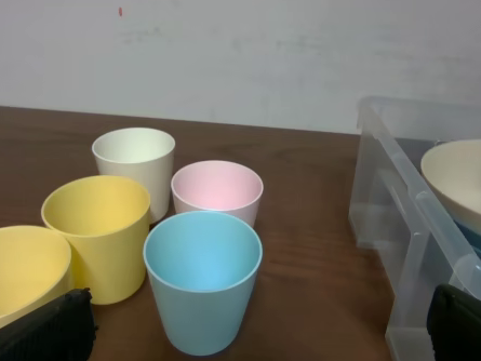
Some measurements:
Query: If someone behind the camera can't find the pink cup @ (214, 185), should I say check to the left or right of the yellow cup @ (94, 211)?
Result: right
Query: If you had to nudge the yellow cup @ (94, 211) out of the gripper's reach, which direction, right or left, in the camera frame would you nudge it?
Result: left
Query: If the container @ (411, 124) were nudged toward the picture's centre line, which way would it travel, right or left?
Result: left
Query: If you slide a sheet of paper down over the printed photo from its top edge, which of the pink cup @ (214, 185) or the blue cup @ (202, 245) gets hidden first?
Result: the pink cup
